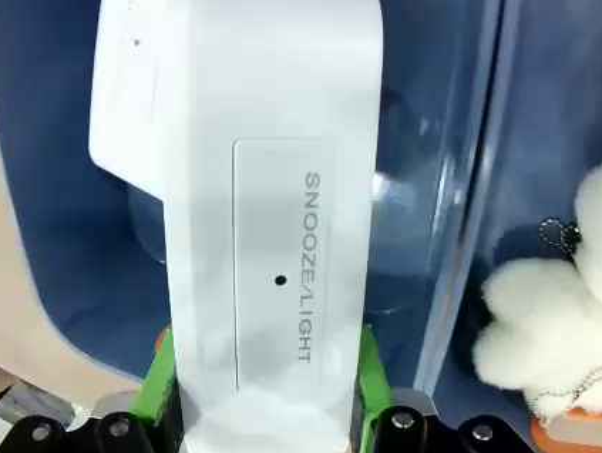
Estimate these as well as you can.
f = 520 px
- Is the gap between the camera and the point at (350, 198) smaller than 5 centimeters?
- No.
- I need to know which of the point at (299, 100) and the point at (589, 324) is farther from the camera. Tell me briefly.
- The point at (589, 324) is deeper.
- For this image, determine the depth of the point at (426, 74). In cm, please. Tell me briefly.
- The depth is 21.7 centimeters.
- Guess how far the point at (434, 366) is from the lens. In cm, please. Tell me briefly.
- Depth: 18.1 centimeters.
- Is the point at (157, 194) nearer the camera than the point at (83, 271) is?
- Yes.
